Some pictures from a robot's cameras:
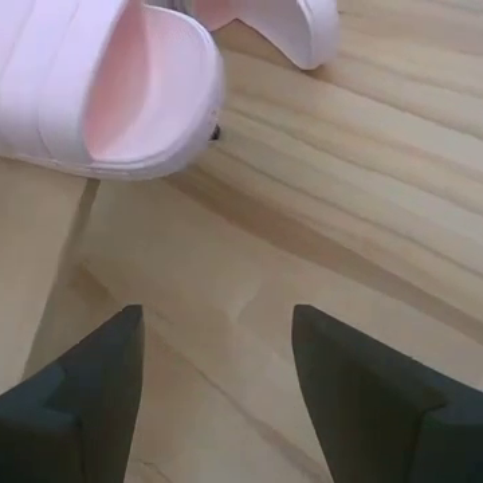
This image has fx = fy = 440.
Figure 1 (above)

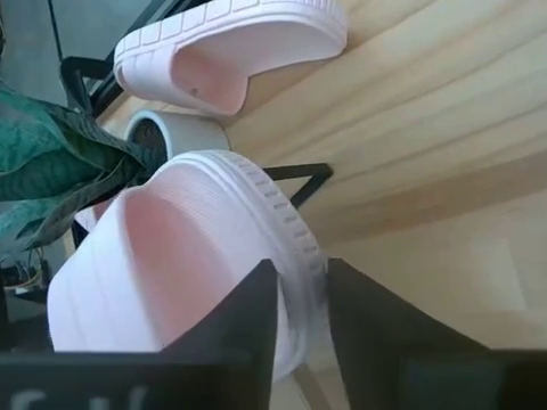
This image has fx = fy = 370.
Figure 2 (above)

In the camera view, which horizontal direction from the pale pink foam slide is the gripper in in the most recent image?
right
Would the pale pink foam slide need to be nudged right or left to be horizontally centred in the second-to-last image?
right
